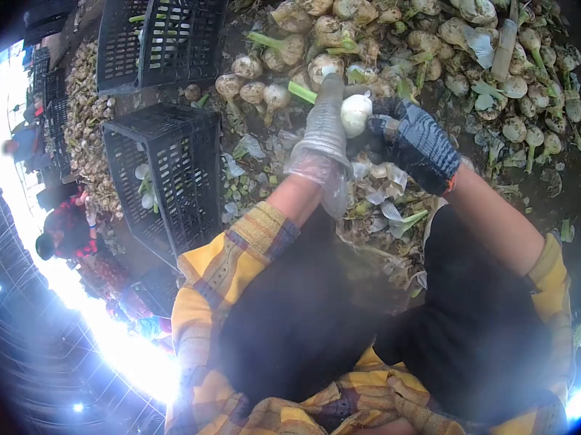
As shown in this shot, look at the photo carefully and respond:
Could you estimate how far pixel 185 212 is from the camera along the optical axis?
0.559m

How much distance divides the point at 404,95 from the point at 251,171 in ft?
1.374

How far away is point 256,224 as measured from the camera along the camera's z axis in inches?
9.66

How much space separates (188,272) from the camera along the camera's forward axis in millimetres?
230

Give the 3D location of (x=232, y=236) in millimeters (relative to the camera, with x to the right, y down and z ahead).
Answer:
(-66, 22, 249)

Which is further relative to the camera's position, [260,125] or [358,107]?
[260,125]

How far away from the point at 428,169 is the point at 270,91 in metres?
0.327

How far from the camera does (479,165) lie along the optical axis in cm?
33.9

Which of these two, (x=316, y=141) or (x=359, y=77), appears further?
(x=359, y=77)

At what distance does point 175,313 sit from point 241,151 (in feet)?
1.452

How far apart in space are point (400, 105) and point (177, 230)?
565 mm

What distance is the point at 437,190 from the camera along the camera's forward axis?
0.200m

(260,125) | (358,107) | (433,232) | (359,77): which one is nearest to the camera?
(358,107)

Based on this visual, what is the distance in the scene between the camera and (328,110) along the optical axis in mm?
216

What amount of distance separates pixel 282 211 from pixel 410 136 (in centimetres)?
15.7

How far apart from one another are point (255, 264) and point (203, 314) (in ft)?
0.271

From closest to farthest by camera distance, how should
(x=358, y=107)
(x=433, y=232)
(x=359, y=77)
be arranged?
(x=358, y=107), (x=359, y=77), (x=433, y=232)

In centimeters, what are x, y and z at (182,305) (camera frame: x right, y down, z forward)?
(-12.2, 9.8, 21.7)

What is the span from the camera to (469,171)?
6.66 inches

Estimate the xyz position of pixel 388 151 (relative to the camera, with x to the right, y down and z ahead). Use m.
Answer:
(0.116, -0.079, 0.240)

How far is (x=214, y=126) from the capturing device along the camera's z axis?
526 millimetres

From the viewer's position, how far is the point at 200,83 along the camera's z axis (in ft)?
1.554
